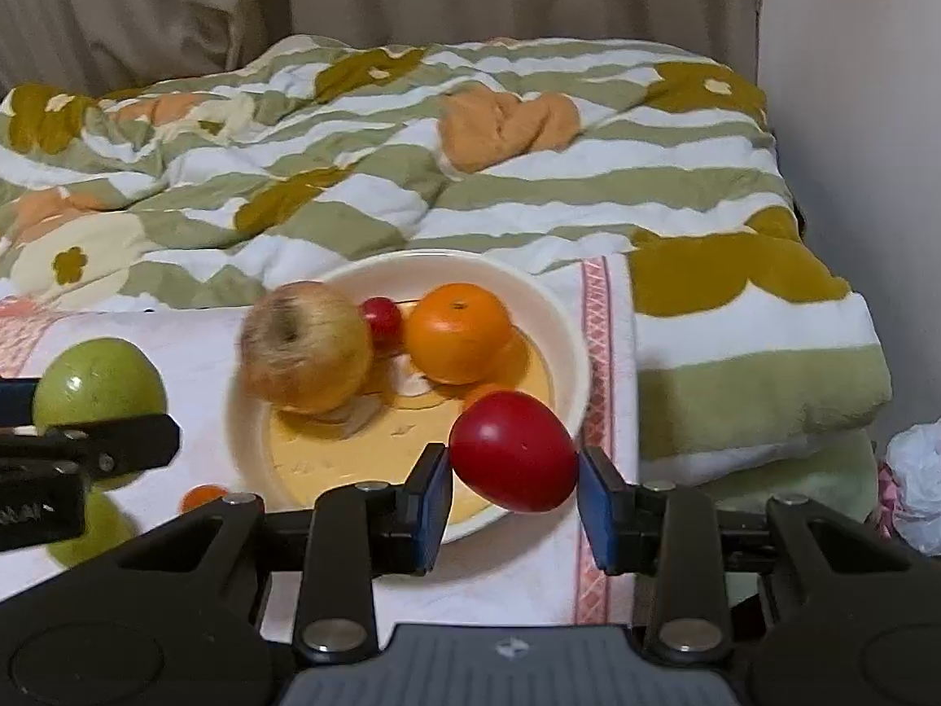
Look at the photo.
How broad is the red tomato seen at (512, 452)? 3.1 cm
please estimate depth for the striped quilt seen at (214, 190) 86.2 cm
What's the camera depth reading for the red fruit seen at (386, 341)? 35.2 cm
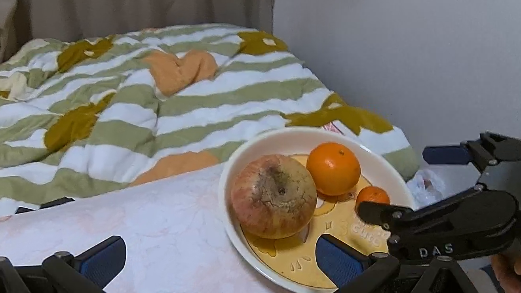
How broad is the brownish apple? 7.0 cm
please estimate depth for the brownish apple 22.4 cm
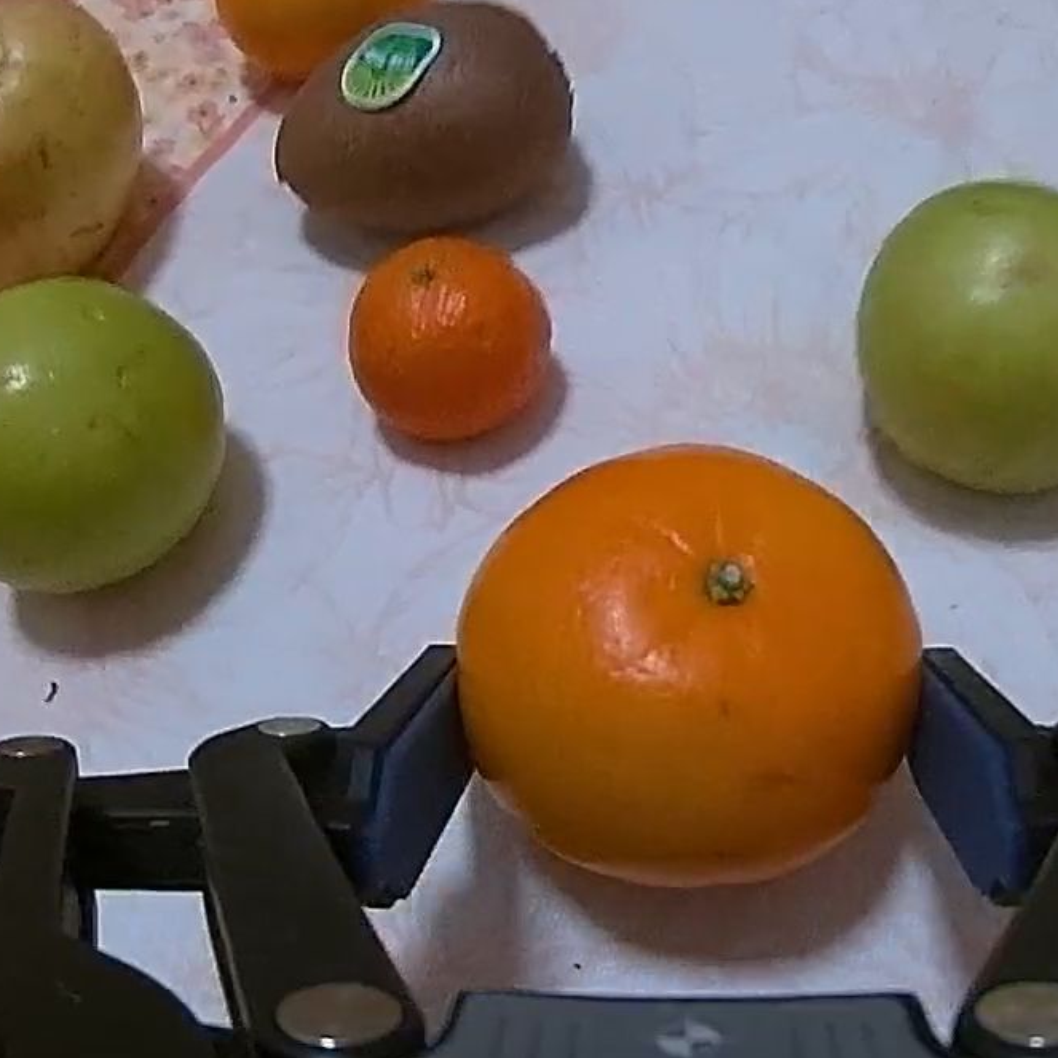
How broad is the larger orange seen at (688, 642)? 5.0 cm
please estimate depth for the larger orange seen at (688, 642) 11.7 cm
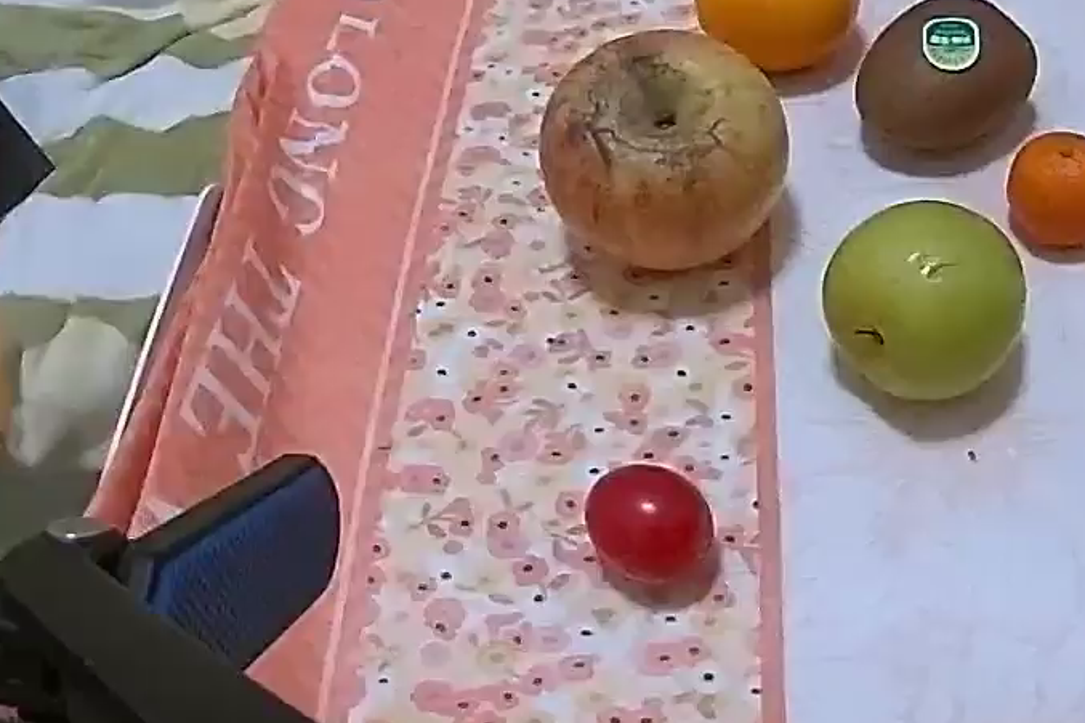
How broad is the kiwi? 5.9 cm
please estimate depth for the kiwi 37.3 cm
